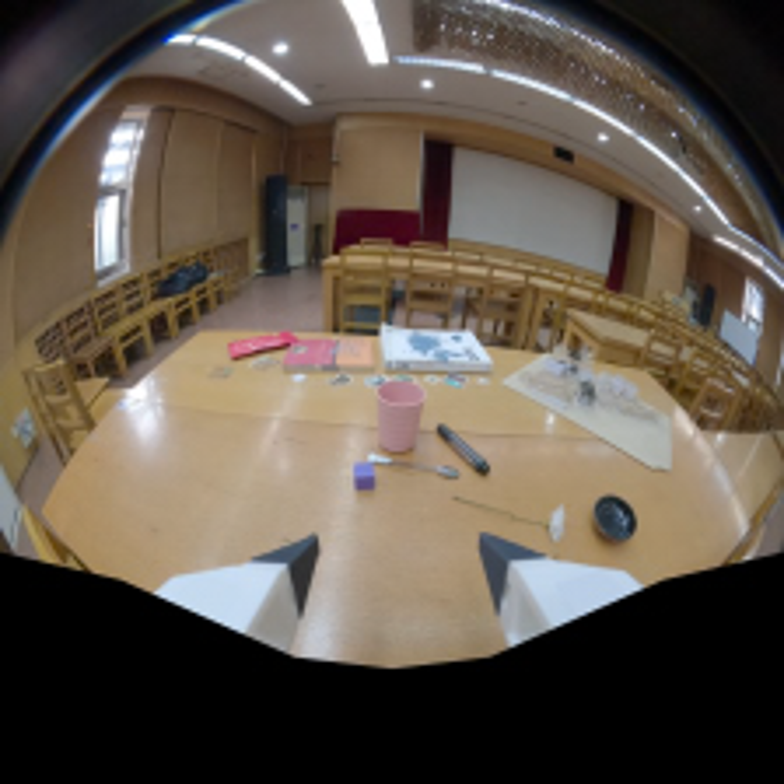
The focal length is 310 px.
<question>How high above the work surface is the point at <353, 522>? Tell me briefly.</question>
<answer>The point at <353, 522> is 0.0 cm above the work surface.</answer>
